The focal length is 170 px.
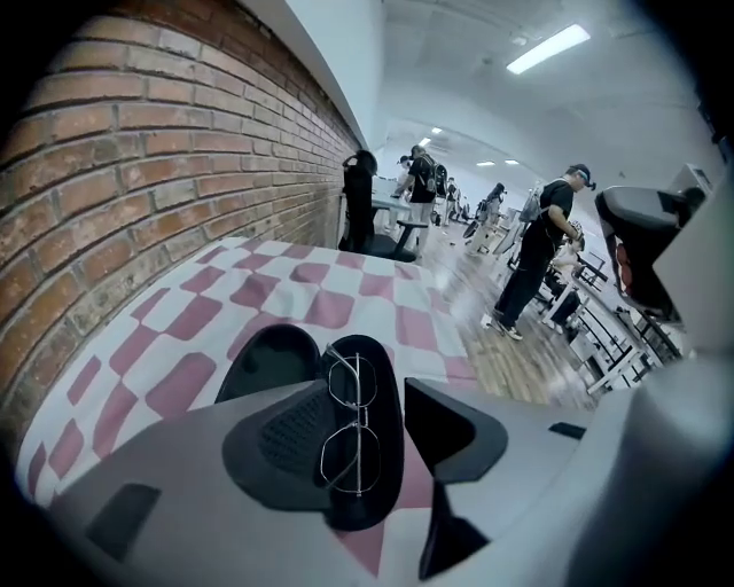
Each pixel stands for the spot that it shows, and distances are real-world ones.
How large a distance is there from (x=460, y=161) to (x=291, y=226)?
458.9cm

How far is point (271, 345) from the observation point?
154mm

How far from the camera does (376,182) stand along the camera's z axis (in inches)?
107.23

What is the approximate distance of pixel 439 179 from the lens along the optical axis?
188.8cm

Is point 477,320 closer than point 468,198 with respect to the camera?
Yes

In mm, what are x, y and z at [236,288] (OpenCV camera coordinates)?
(-220, -12, 254)

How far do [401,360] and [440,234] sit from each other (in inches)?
183.34

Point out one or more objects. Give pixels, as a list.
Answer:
- thin metal-framed glasses (358, 422)
- glasses case (388, 394)

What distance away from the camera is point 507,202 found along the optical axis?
3311 millimetres

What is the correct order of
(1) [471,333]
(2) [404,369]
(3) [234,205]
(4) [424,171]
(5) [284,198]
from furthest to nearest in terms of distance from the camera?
(4) [424,171]
(1) [471,333]
(5) [284,198]
(3) [234,205]
(2) [404,369]

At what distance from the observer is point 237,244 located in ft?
1.247

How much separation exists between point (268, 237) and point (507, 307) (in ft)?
6.583

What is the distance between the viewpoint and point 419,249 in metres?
2.684

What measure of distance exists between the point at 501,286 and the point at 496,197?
1.623 m

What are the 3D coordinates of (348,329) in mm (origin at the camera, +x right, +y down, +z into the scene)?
(-25, 47, 232)

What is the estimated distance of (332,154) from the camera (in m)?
1.134

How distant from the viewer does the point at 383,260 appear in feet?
1.394

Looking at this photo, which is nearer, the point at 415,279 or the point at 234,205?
the point at 415,279
